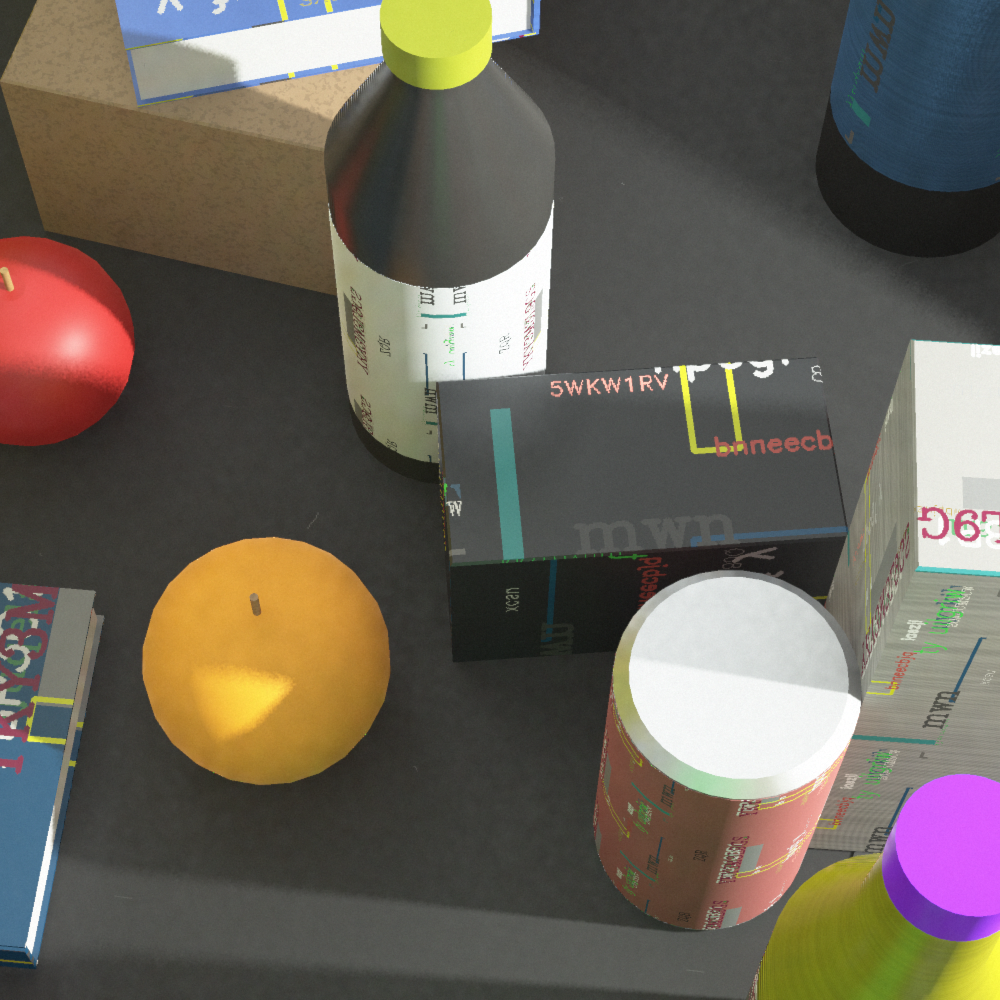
Given 800 millimeters, is the bottle seen at (436, 226) nearer the camera than that? Answer yes or no. Answer: yes
Given 500 millimeters, is the spot at pixel (568, 198) nearer the camera than that? Answer yes or no. Answer: no
Given 500 millimeters, is the box seen at (627, 495) nearer the camera than that? Answer yes or no. Answer: no
Given 400 millimeters, is the spot at pixel (358, 326) nearer the camera than that? Answer yes or no. Answer: no
Given 400 millimeters, is the can seen at (721, 745) nearer the camera than that? Answer yes or no. Answer: no
